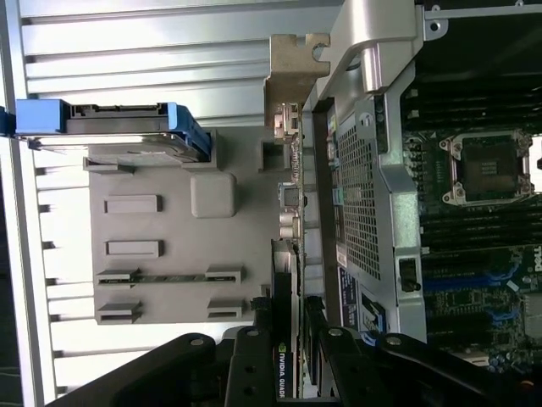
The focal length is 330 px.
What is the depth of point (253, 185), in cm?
35.6
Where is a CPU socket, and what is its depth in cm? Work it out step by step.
Pixel: (488, 161)
Endpoints: (450, 170), (528, 165)
Size in pixels = √((528 − 450)² + (170 − 165)²) = 78 px
Actual size ≈ 8.2 cm
Distance = focal length × actual size / size in pixels = 330 × 8.2 / 78 = 34.7 cm
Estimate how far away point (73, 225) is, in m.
0.359
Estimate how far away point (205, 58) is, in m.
0.358
